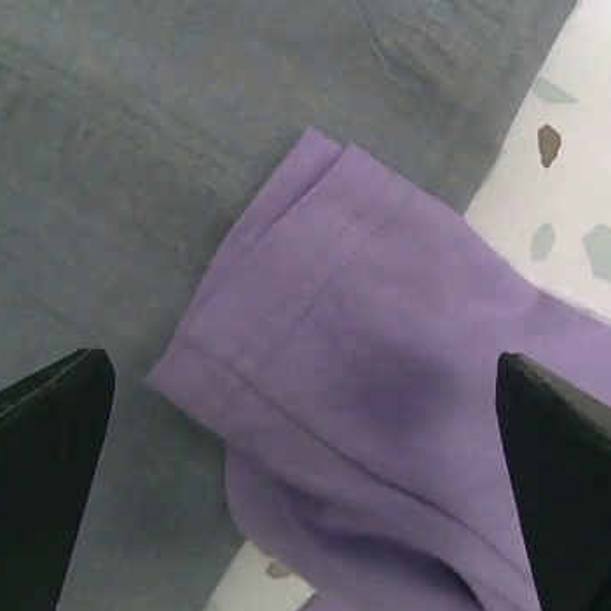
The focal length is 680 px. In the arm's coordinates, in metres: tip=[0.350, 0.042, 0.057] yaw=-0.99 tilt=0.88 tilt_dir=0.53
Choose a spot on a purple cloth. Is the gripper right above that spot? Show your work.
Purple cloth: pixel (353, 316)
Where the gripper would land: (300, 360)
Gap right in the picture ≈ 0.013 m
Gap up in the picture ≈ 0.011 m
Picture right, in the arm's axes = (cos(yaw), sin(yaw)) = (cos(-0.99), sin(-0.99)) = (0.549, -0.836)
Picture up, in the arm's axes = (-sin(yaw), cos(yaw)) = (0.836, 0.549)
Move = gap right × picture right + gap up × picture up = 0.013 × (0.549, -0.836) + 0.011 × (0.836, 0.549) = (0.016, -0.005) m
New position = tip + move = (0.350, 0.042) + (0.016, -0.005) = (0.366, 0.037) m
Length of the move = √(0.016² + (-0.005)²) = 0.017 m
Lined up (within 0.02 m)? 0.017 < 0.02, so yes
